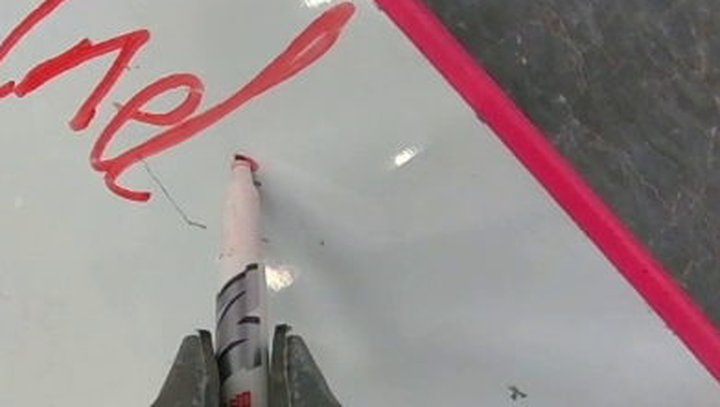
Distance of the point at x=8, y=229 from camera < 6 inches?
No
What's the distance to the point at x=328, y=67 from the camera position?
Roughly 6.6 inches
Please compute the straight-line distance between the point at x=328, y=67 and the point at x=199, y=286.
Roughly 2.6 inches
how far away is the point at x=468, y=291 from the camera in this shot
Roughly 6.8 inches
camera to the point at x=50, y=385 distance pls
Roughly 8.8 inches
